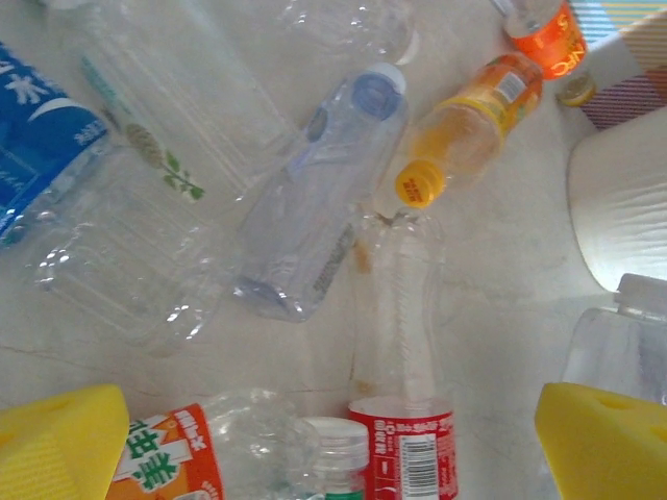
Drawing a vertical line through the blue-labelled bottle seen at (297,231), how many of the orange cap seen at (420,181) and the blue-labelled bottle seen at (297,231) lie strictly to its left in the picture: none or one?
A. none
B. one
A
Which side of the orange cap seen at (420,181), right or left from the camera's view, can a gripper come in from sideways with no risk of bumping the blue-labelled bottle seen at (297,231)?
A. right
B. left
A
